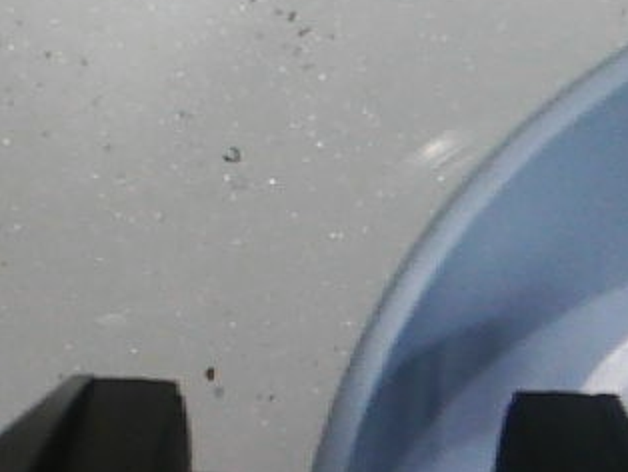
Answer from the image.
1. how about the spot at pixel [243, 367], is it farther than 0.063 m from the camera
yes
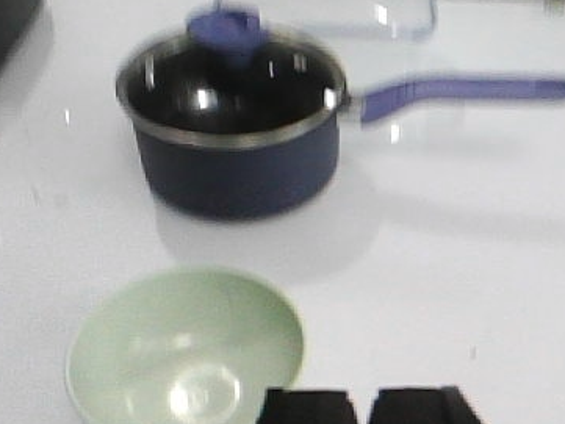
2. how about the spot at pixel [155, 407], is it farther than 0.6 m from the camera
no
